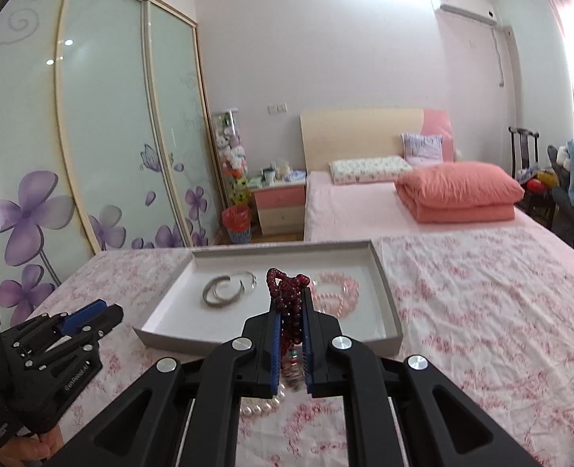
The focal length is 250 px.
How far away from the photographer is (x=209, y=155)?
7.291ft

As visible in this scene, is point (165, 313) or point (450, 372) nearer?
point (450, 372)

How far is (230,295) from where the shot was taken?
0.36 metres

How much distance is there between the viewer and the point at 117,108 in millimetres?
1028

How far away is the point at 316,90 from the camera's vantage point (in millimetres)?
1981

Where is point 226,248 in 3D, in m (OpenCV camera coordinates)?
(-0.109, 0.027, 0.436)

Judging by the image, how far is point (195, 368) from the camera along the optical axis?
0.227 ft

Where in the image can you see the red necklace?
(286, 290)

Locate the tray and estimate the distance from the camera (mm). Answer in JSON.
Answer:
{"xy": [386, 296], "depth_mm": 285}

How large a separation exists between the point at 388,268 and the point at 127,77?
66.45 inches

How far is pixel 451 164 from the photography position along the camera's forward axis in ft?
3.76

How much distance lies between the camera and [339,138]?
2088 mm

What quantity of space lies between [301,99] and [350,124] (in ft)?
1.66

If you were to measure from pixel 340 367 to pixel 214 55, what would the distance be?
2.66 meters

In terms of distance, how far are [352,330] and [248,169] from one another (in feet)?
7.47

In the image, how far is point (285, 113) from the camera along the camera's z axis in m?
2.11

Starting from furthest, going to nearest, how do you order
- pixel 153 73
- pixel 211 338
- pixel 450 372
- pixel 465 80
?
pixel 465 80, pixel 153 73, pixel 211 338, pixel 450 372

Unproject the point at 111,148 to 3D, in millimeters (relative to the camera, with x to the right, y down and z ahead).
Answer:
(-957, -462, 1028)

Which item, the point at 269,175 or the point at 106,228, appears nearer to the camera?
the point at 106,228
